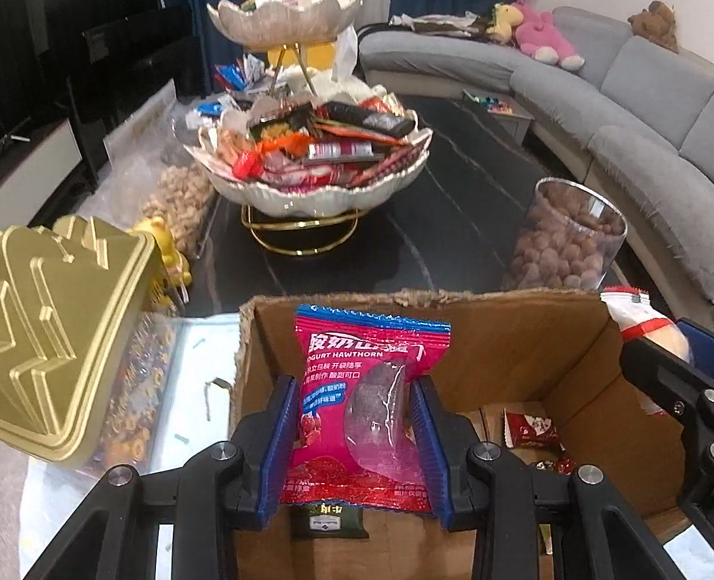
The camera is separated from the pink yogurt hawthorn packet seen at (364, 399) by 10.0 cm.
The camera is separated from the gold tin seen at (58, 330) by 16.9 cm.
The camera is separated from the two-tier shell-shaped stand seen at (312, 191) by 31.1 cm.
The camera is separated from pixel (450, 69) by 143.7 cm.
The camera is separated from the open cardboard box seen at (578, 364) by 23.2 cm.
